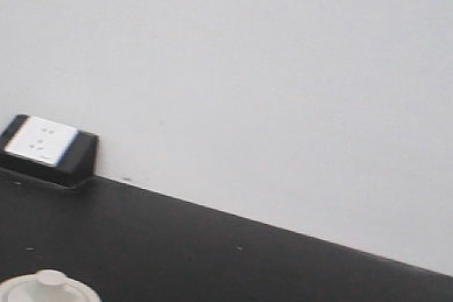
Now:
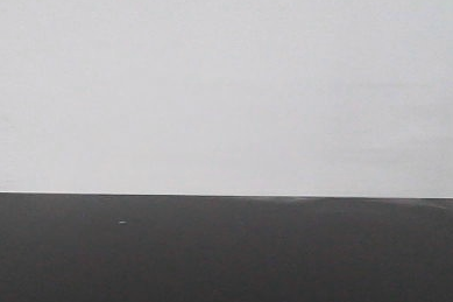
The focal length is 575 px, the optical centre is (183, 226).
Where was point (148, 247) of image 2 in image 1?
[259, 283]
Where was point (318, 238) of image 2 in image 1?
out of view
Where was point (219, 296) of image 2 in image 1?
out of view
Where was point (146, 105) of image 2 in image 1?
[291, 142]
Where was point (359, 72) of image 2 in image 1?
out of view
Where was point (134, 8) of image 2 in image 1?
[306, 52]
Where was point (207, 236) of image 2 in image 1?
[318, 286]
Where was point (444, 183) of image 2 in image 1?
out of view
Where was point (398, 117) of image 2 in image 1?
out of view
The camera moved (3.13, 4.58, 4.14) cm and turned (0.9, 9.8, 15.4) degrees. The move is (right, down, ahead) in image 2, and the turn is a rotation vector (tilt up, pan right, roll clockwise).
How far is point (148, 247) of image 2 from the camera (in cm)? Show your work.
Match in image 1: (259, 283)
Lens distortion: small
Corrected for the turn = (259, 283) rotated by (-0.9, -9.8, -15.4) degrees = (175, 282)
Shift in y = 282 - 247 = 35 px
Pixels from centre = 282 - 226 = 56 px
Depth = (focal length · move down - pixels from centre · move ahead) / shift = (575 · 4.58 - 56 · 4.14) / 35 = (2633.5 - 231.84) / 35 = 2401.66 / 35 = 68.6 cm
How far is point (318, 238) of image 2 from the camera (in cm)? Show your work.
Match in image 1: out of view, so can't triangulate
Depth by eye ≈ 71.7 cm
